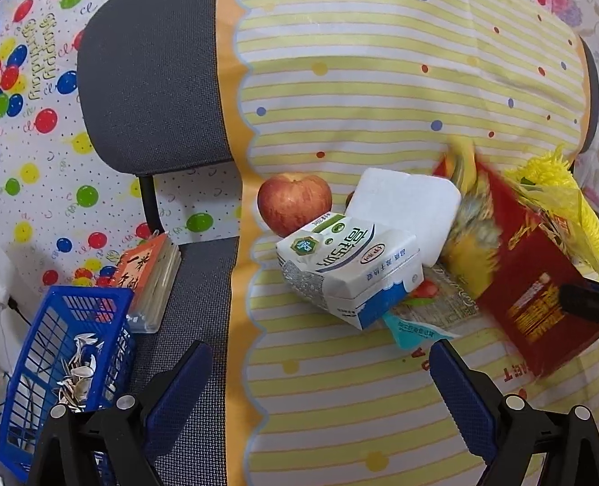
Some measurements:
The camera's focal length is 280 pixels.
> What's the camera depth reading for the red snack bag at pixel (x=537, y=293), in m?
Approximately 0.145 meters.
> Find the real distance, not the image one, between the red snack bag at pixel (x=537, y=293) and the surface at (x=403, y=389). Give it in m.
approx 0.122 meters
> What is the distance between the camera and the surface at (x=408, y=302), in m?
I'd estimate 0.190 meters.
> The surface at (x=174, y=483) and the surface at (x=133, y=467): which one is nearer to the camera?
The surface at (x=133, y=467) is closer to the camera.
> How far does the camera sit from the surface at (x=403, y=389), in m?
Somewhere near 0.160 meters.
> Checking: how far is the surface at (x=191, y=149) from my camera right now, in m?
Estimated at 0.282 meters.
